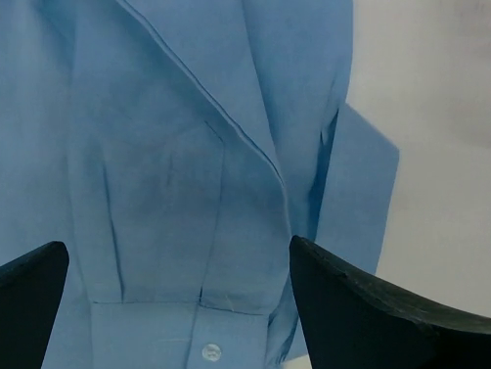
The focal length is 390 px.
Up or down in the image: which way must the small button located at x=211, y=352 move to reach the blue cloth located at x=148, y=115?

up

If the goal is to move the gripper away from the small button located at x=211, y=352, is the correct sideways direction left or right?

left

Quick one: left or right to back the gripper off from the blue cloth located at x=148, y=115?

right

